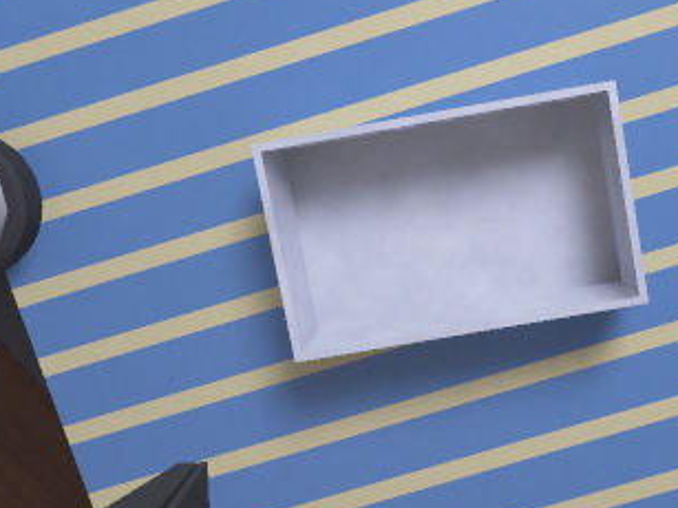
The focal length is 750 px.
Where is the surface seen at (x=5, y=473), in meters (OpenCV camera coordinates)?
(-0.514, 0.344, 1.305)

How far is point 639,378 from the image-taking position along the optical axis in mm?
441

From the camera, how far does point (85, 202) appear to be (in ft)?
1.59

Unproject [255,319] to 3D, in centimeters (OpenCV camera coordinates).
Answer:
(-4.9, 3.9, 47.7)

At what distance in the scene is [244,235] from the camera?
0.47 metres

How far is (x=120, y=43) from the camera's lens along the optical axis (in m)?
0.47

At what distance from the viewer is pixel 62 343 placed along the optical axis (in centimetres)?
50.1

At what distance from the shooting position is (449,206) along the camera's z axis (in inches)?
17.45

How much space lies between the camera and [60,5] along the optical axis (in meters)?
0.47

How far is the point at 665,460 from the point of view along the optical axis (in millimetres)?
446
